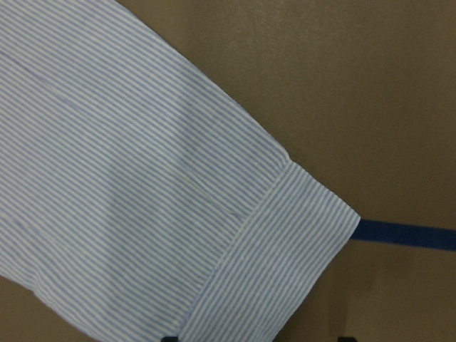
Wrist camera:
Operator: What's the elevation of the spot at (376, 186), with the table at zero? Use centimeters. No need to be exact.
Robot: 0
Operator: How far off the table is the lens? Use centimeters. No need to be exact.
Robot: 16
